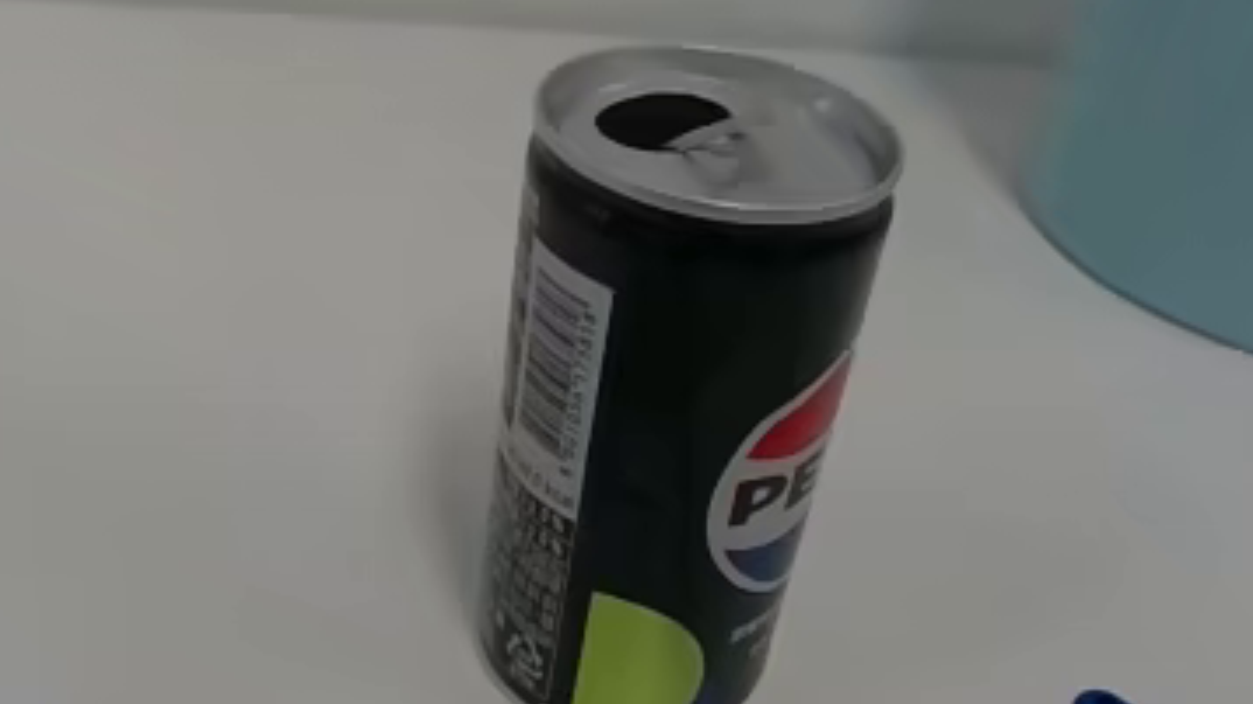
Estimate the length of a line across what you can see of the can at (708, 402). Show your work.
Physical size: about 4.9 cm
Opposite edges: (505, 369), (830, 423)
Size in pixels = sqrt((830 - 505)^2 + (423 - 369)^2) = 329 px
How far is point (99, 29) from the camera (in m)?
0.457
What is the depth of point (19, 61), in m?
0.434
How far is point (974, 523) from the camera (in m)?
0.286
